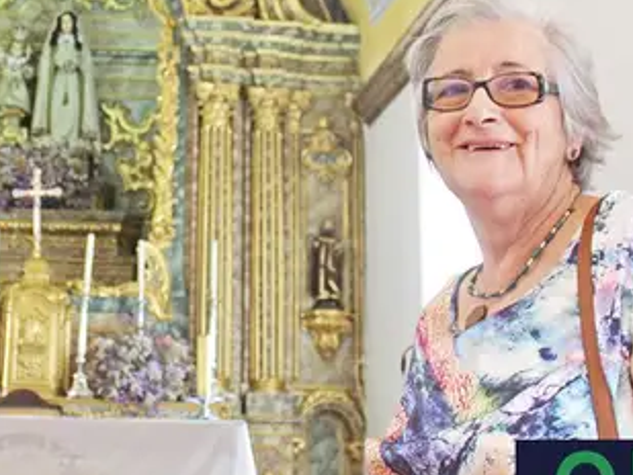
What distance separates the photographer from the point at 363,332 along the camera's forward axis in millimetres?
9531

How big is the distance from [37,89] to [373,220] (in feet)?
8.32

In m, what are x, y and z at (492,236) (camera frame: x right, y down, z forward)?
(0.18, 0.00, 1.45)

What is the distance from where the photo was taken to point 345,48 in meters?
9.81

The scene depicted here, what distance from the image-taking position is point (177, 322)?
30.3ft

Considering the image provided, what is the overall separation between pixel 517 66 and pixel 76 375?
7.51 meters

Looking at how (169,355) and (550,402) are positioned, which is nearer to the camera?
(550,402)

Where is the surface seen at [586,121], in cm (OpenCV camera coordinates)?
(28, -12, 148)

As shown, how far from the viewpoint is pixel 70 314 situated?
9.01 metres

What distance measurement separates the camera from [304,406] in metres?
9.33

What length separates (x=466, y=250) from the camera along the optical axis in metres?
8.40

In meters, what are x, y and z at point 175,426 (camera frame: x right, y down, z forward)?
(-0.64, 0.86, 6.19)

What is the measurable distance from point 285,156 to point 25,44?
2.06m

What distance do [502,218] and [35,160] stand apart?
814 centimetres

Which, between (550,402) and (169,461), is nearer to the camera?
(550,402)

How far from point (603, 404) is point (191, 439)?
5094mm

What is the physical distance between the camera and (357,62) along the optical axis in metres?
9.81

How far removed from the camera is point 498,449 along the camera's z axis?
126 centimetres

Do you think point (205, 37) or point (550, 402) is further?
point (205, 37)

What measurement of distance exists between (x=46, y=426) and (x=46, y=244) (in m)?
3.39

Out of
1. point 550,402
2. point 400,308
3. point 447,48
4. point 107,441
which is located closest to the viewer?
point 550,402

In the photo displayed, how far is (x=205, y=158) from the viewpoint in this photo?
31.0 ft

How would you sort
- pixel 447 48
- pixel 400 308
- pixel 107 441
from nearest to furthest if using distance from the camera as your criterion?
pixel 447 48, pixel 107 441, pixel 400 308
